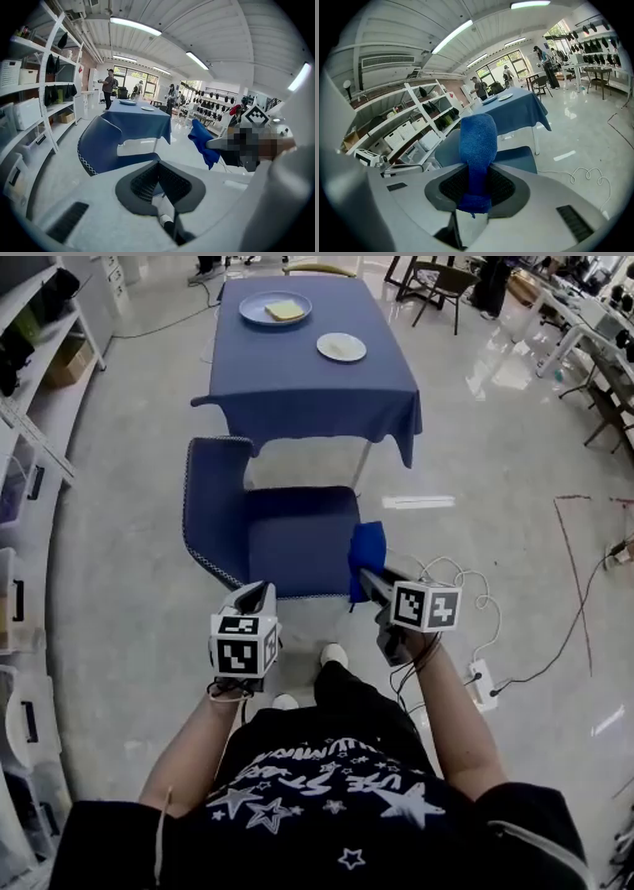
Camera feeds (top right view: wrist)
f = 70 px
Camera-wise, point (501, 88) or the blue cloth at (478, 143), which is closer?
In the comparison between point (501, 88) and the blue cloth at (478, 143), the closer to the camera is the blue cloth at (478, 143).

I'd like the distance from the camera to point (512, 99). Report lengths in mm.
From the viewpoint of this photo, point (512, 99) is 548 millimeters away.

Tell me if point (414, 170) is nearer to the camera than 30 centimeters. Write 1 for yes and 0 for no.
1

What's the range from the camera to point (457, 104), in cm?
Point (457, 104) has a depth from the camera of 260.8 centimeters.

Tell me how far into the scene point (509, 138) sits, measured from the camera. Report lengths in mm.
Seen from the camera, point (509, 138) lies at a depth of 1336 millimeters.

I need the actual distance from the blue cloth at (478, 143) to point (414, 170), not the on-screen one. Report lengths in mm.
From the blue cloth at (478, 143) to point (414, 170) it is 206 millimeters.

